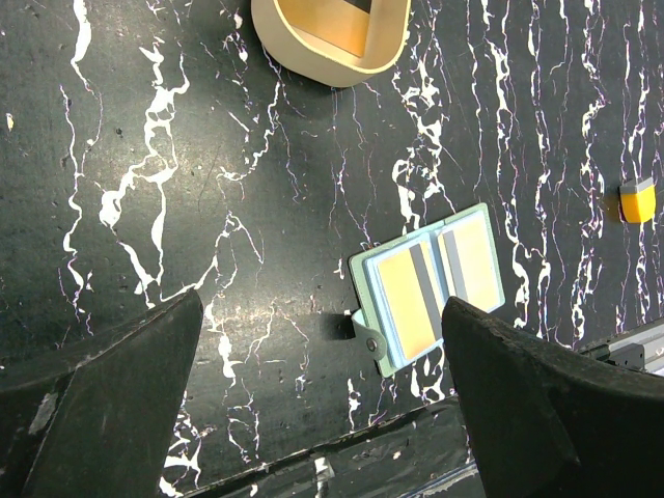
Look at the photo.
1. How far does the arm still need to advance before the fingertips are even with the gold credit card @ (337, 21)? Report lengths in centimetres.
23.9 cm
